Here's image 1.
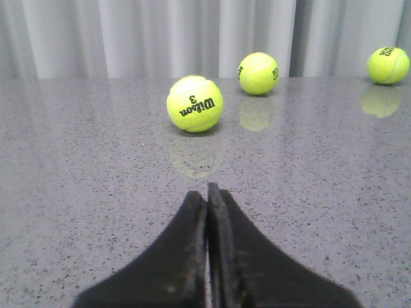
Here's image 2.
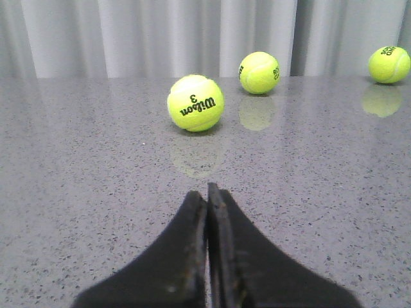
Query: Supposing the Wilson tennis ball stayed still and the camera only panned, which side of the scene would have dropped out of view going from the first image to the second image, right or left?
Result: Right
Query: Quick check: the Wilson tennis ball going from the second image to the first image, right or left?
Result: Left
